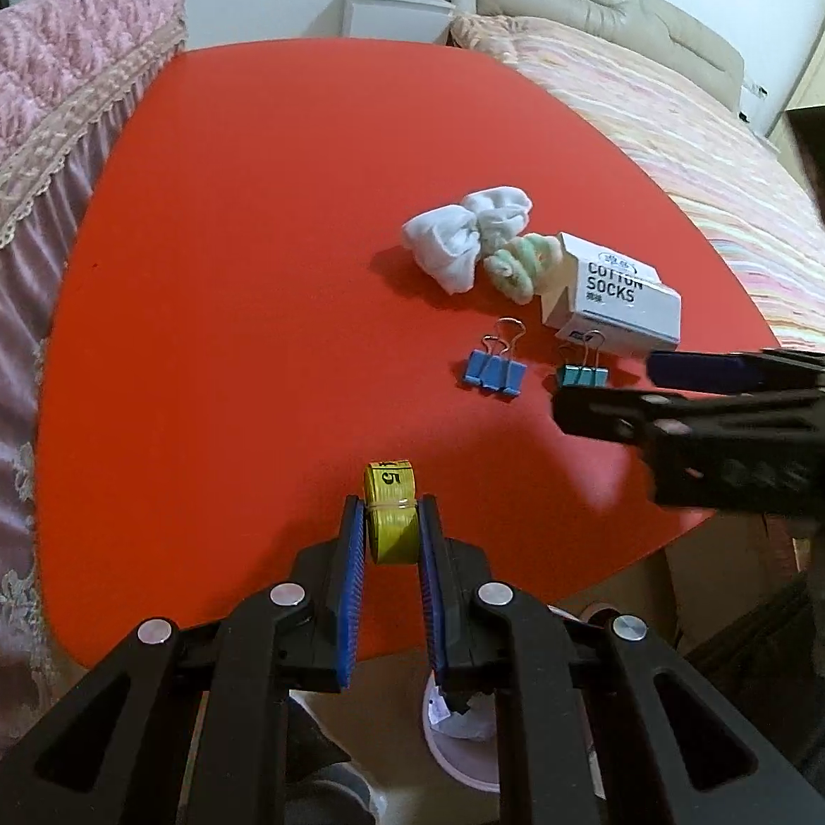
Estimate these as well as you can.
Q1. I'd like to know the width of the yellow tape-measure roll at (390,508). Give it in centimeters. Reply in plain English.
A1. Roughly 1.3 cm.

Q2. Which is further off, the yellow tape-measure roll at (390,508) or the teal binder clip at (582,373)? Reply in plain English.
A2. The teal binder clip is further.

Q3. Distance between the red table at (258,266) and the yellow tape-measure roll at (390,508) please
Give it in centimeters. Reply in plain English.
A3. I get 15.5 cm.

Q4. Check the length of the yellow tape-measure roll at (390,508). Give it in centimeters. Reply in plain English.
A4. It measures roughly 2.8 cm.

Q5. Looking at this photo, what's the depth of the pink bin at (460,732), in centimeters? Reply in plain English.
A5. I'd say 45.8 cm.

